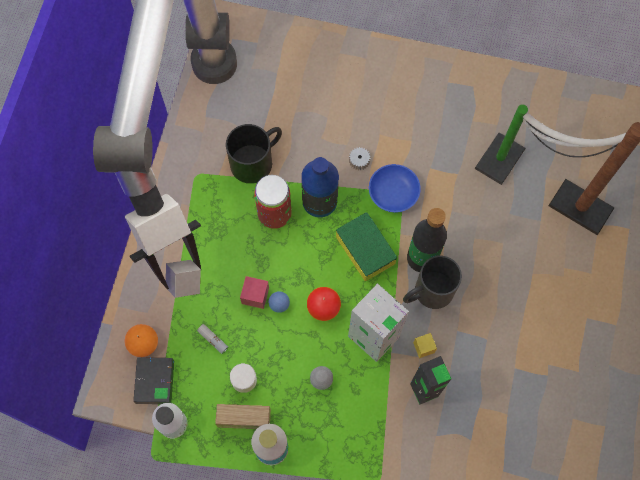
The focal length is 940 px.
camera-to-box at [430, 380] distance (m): 1.55
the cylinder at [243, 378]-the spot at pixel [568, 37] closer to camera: cylinder at [243, 378]
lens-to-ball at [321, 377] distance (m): 1.69
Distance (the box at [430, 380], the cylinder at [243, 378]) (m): 0.35
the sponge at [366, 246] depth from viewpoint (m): 1.78
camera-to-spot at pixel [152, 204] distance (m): 1.49
